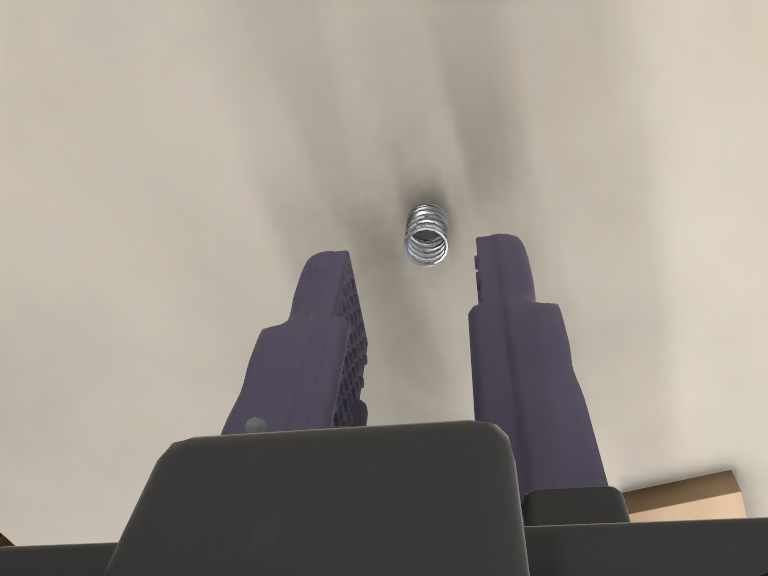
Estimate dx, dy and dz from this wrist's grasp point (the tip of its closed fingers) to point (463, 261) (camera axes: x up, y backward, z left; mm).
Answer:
(9, -40, -16)

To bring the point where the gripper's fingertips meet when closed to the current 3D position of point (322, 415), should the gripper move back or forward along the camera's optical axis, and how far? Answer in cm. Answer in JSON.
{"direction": "back", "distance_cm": 5.1}

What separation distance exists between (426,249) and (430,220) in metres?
0.012

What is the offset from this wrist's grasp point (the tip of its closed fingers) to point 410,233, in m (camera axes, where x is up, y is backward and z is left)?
(0.016, -0.019, 0.001)

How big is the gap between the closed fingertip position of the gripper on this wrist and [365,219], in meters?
0.043

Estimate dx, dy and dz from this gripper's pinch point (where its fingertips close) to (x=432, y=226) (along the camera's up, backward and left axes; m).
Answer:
(0.018, -0.019, -0.005)

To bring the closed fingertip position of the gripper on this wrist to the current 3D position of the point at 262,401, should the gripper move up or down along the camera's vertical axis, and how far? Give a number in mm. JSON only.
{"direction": "down", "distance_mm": 18}

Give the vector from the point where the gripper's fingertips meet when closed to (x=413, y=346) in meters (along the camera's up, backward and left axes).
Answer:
(-0.018, -0.059, -0.001)

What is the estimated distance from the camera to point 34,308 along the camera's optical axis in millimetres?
221

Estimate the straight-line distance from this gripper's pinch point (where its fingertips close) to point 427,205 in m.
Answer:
0.038

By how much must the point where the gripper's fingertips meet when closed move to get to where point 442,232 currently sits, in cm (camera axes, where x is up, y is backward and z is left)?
(1.6, -1.8, -0.7)

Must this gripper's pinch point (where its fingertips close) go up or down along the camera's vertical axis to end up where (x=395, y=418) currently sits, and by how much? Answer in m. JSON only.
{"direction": "down", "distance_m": 0.046}

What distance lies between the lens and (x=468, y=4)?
6.25 inches

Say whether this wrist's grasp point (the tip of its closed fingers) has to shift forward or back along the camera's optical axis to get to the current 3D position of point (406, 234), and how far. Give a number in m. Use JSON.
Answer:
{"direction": "forward", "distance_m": 0.023}

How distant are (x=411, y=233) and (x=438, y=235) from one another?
0.018 meters

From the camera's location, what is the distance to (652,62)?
16.3 cm

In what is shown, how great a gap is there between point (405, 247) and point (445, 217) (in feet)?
0.057

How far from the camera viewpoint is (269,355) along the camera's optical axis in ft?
0.396

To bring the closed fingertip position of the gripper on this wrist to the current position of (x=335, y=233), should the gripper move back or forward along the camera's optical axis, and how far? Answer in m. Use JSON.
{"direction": "forward", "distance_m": 0.038}

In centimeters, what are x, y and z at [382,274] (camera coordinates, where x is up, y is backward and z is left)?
(0.4, -20.3, 0.0)
